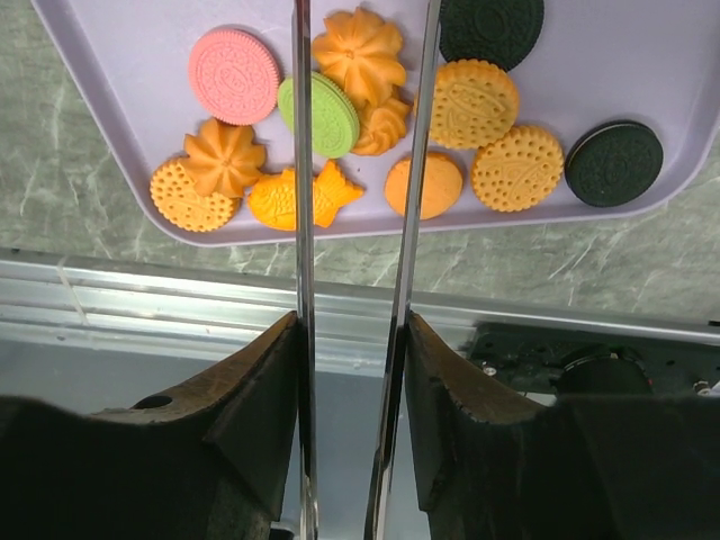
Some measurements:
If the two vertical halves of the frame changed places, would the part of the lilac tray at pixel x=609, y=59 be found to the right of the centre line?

no

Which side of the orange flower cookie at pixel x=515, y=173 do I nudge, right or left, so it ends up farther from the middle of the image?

left

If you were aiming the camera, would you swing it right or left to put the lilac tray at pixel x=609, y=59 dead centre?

right

